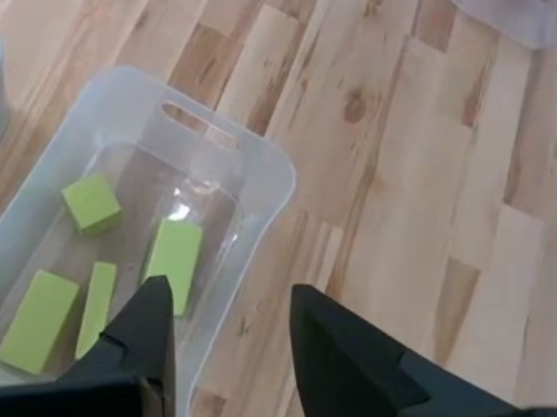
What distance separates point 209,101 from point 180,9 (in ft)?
0.284

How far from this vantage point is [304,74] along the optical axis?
439mm

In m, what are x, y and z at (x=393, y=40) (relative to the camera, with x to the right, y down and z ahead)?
(0.105, -0.156, 0.482)

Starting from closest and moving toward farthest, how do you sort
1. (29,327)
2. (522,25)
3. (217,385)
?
(29,327), (217,385), (522,25)

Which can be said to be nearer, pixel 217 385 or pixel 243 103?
pixel 217 385

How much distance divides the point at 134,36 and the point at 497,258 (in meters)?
0.360

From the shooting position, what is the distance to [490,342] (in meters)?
0.426

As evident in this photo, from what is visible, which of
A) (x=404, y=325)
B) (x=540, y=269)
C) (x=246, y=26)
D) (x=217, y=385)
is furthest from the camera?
(x=540, y=269)

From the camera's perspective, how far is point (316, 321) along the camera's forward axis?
0.084 metres

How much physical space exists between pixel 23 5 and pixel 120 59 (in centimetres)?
8.5

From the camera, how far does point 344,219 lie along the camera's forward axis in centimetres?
41.3

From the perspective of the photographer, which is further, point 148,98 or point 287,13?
point 287,13

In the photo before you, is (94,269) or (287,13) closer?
(94,269)

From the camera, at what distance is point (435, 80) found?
1.591ft

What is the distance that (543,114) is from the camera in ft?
1.701

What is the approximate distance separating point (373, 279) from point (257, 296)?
0.323 feet

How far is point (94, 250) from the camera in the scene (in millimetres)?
338

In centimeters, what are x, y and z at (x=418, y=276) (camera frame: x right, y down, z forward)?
(11.2, 5.6, 42.1)

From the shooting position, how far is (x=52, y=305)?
0.986 feet

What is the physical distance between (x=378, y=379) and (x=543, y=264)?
18.07 inches

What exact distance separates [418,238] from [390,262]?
3.5 cm

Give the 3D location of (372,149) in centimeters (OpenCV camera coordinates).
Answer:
(7.8, -5.0, 44.0)

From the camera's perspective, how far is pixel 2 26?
360mm
